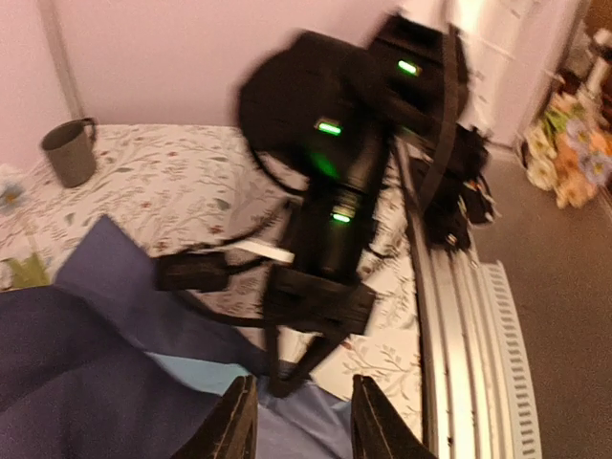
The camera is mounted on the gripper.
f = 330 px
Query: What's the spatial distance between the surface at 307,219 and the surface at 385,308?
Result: 19.8 centimetres
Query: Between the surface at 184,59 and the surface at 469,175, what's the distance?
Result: 53.7 centimetres
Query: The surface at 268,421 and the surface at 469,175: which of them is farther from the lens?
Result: the surface at 469,175
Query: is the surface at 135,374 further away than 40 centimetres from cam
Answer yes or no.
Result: no
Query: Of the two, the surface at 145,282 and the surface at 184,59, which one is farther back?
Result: the surface at 184,59
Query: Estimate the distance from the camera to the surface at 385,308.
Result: 35.4 centimetres
